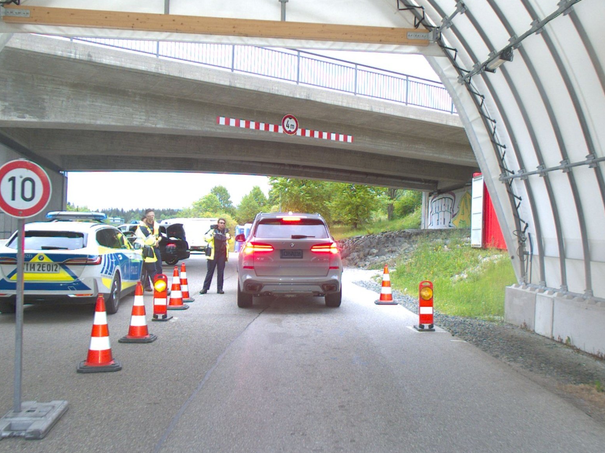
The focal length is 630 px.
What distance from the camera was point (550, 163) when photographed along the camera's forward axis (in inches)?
367

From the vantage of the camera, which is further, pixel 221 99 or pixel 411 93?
pixel 411 93

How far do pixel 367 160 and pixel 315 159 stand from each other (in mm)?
3212

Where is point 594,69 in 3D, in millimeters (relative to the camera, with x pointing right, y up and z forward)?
(3506, 1804, 7458)

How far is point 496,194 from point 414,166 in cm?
2346

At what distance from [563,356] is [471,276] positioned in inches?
352

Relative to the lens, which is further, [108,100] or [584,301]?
[108,100]

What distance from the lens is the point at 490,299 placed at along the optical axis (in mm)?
12544

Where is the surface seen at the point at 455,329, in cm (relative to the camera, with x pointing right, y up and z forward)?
(232, -149, 947)

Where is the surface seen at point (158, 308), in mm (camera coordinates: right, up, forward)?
(-2316, -1251, 10213)

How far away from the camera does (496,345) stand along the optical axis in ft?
27.7

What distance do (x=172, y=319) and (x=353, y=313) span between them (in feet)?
10.2

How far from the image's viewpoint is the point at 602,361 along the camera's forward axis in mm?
7599

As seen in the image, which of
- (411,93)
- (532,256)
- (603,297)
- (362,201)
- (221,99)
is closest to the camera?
(603,297)

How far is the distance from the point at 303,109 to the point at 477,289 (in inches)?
449

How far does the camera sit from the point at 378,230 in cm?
4437

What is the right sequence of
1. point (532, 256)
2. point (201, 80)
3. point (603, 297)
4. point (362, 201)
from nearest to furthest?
point (603, 297) < point (532, 256) < point (201, 80) < point (362, 201)

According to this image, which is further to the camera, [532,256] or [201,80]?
[201,80]

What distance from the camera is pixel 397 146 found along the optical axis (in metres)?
26.9

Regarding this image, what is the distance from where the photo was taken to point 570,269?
9704mm

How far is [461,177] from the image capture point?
3613cm

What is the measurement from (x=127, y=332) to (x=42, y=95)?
13.1m

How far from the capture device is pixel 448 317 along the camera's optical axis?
10.9 metres
